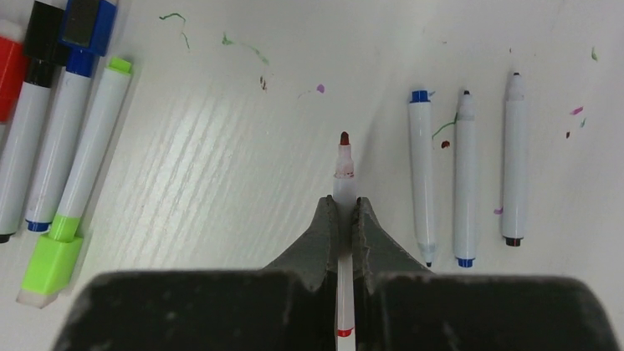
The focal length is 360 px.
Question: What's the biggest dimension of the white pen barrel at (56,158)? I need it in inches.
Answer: 2.7 in

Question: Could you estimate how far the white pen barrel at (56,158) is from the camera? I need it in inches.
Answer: 6.2 in

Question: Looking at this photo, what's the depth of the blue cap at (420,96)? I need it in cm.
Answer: 16.6 cm

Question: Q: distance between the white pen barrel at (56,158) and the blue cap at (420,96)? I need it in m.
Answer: 0.164 m

